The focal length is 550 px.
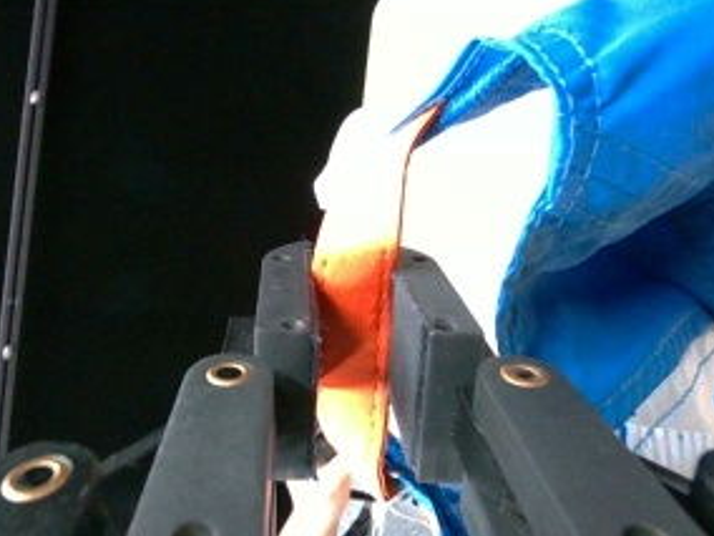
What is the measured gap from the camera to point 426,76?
639 millimetres

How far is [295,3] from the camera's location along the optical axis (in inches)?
56.06

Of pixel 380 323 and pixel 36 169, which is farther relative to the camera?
pixel 36 169

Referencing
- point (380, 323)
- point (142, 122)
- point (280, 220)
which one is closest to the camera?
point (380, 323)

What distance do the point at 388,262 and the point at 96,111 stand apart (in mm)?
1233

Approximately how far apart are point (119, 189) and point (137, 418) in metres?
0.528

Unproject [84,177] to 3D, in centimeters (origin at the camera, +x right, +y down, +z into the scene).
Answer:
(-59.8, -19.8, 113.5)

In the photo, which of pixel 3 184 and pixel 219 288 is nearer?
pixel 3 184

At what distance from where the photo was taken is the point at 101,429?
46.51 inches

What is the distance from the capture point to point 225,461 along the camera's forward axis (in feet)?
0.196

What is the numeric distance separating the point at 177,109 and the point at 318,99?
39.7 cm

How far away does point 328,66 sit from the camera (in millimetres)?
1486

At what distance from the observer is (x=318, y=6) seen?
146.5 centimetres

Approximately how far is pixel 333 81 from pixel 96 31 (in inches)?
24.46

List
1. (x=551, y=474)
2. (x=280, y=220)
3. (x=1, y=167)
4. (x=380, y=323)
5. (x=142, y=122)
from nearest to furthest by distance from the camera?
(x=551, y=474) → (x=380, y=323) → (x=1, y=167) → (x=142, y=122) → (x=280, y=220)

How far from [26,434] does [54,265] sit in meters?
0.362

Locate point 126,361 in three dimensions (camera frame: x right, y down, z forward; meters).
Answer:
(-0.526, 0.213, 1.205)

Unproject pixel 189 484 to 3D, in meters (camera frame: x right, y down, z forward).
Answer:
(-0.018, 0.023, 0.056)

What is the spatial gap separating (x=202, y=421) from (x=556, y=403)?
45mm

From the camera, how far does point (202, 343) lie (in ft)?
4.275

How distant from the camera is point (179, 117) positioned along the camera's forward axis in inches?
49.33

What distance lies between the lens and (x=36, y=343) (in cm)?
109.8

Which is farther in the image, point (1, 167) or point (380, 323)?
point (1, 167)
